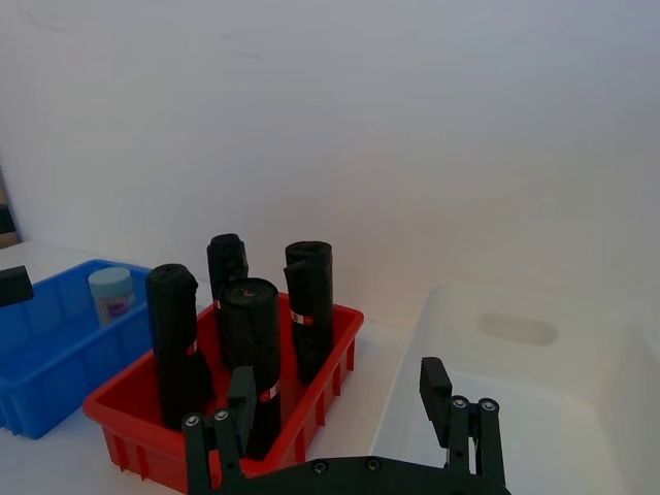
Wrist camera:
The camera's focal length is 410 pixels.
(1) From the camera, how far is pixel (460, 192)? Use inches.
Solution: 18.7 in
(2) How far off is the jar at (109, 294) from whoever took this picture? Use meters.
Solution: 0.508 m
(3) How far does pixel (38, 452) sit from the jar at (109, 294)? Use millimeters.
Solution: 189 mm
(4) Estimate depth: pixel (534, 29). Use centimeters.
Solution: 39.4 cm
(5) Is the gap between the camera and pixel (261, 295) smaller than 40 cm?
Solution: yes
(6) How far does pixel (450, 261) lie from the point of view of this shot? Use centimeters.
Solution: 51.0 cm
